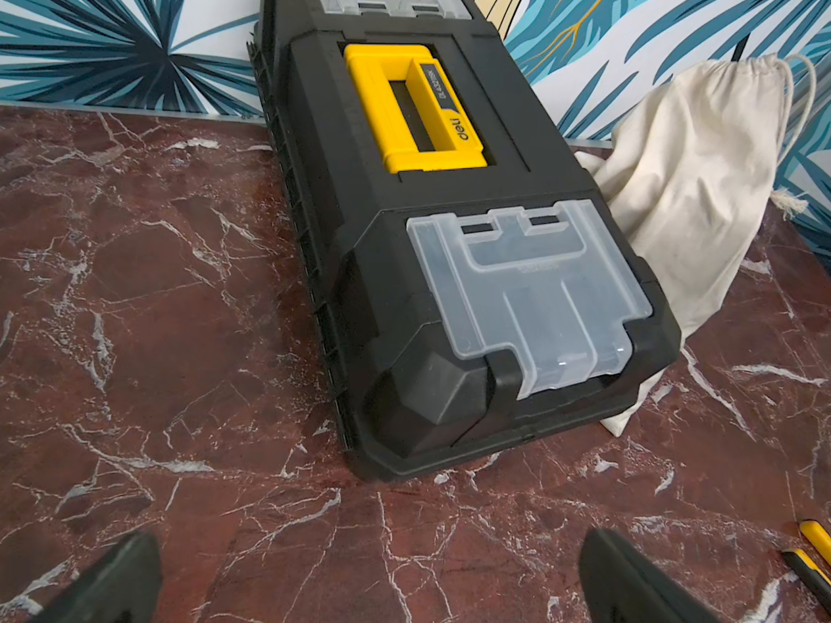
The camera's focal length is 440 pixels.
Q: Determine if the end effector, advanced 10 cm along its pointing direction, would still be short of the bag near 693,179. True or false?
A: True
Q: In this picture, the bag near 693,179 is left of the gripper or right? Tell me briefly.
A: Measured against the claw, the bag near 693,179 lies right.
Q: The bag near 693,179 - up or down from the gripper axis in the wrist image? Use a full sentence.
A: To point straight at the bag near 693,179, the robot's hand shifts in its camera picture up.
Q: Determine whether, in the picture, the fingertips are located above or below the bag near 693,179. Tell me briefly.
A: In the picture, the fingertips are below the bag near 693,179.
